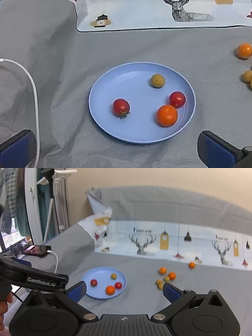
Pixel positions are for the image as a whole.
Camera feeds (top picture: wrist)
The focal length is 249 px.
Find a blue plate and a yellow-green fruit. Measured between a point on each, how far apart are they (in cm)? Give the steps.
Blue plate: at (135, 133), depth ≈ 41.2 cm
Yellow-green fruit: at (158, 80), depth ≈ 48.3 cm
Difference across the image ≈ 10.0 cm
Depth difference = 48.3 - 41.2 = 7.1 cm
Distance = √(difference across the image² + depth difference²) = √(10.0² + 7.1²) = 12.3 cm
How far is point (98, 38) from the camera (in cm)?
63.5
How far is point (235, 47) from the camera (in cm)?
57.1
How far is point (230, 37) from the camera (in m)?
0.601
